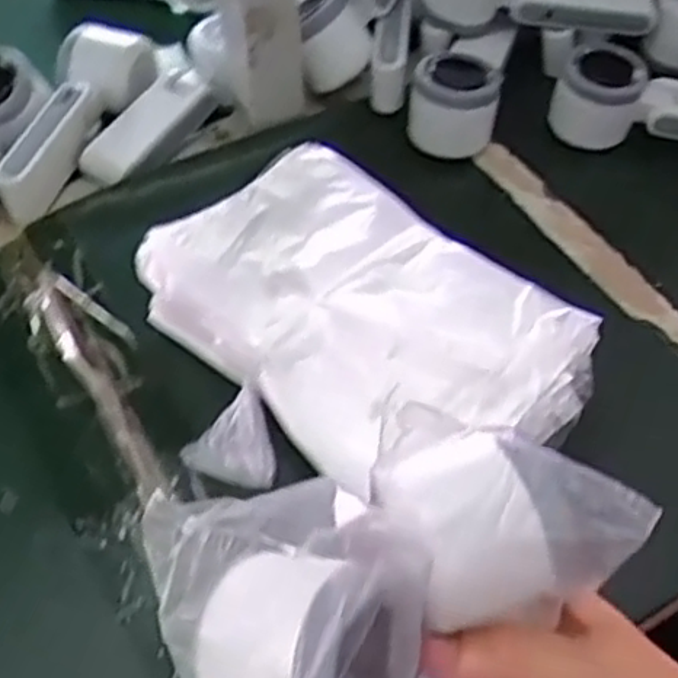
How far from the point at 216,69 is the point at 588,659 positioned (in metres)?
0.50

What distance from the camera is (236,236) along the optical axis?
526mm

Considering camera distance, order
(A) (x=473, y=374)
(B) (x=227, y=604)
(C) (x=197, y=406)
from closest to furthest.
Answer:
(B) (x=227, y=604)
(A) (x=473, y=374)
(C) (x=197, y=406)

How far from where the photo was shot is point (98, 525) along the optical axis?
0.49m

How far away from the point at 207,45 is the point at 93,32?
89mm

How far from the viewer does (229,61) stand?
649mm

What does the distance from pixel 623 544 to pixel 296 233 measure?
0.31 metres

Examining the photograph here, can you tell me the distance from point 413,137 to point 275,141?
95mm

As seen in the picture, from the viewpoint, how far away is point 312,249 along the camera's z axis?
53.2 cm

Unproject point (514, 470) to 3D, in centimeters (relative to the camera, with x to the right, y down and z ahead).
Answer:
(5.6, 4.2, 29.5)

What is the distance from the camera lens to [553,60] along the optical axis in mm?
687

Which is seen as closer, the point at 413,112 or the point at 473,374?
the point at 473,374

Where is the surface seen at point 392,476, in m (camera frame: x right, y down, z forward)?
(0.018, 0.047, 0.315)

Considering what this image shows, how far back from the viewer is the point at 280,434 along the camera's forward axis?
473 millimetres

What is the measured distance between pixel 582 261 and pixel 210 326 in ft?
0.82

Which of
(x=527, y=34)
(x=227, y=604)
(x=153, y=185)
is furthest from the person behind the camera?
(x=527, y=34)

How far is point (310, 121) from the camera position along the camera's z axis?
64.5 cm

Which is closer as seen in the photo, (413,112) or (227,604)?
(227,604)

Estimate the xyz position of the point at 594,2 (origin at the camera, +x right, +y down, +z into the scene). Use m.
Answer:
(0.184, -0.242, 0.653)

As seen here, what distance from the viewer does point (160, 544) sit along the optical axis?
0.31m

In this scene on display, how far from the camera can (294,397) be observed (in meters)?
0.47

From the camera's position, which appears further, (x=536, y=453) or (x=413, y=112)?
(x=413, y=112)
